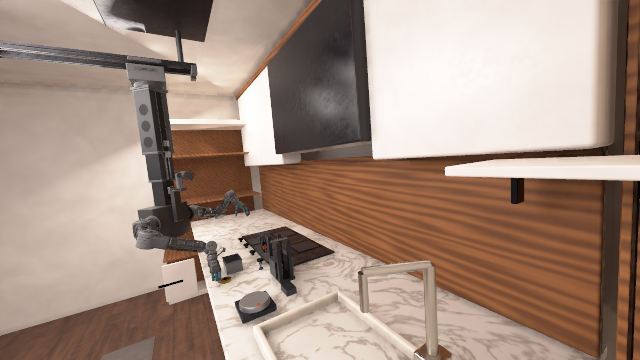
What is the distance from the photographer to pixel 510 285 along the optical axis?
974 millimetres

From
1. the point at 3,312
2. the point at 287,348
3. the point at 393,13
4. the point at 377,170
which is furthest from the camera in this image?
the point at 3,312

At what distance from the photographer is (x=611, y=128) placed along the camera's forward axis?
2.199 feet

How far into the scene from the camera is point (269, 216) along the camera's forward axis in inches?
127.76

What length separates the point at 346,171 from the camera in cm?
182.9

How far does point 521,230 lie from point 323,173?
56.49 inches

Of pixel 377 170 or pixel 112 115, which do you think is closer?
pixel 377 170

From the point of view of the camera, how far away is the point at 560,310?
2.788 feet

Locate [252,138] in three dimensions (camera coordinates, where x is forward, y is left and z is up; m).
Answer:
(3.142, 0.890, 0.547)

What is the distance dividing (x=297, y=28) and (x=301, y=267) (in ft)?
5.671

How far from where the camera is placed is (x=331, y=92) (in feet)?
4.605

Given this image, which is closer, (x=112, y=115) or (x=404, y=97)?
(x=404, y=97)

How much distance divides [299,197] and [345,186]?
0.866 m

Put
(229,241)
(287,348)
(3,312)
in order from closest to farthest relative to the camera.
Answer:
(287,348) → (229,241) → (3,312)

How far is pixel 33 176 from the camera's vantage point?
2.667 m

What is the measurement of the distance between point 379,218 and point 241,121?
2.471 metres

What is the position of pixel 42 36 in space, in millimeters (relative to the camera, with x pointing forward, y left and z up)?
(1780, 2072, 1072)

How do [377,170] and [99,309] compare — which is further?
[99,309]

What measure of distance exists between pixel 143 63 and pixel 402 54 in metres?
1.812

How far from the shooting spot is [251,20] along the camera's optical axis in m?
1.790

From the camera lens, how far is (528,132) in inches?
27.74

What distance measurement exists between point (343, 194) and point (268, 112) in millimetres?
1275

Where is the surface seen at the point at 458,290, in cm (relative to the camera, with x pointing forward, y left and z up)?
(116.8, -67.9, -54.1)
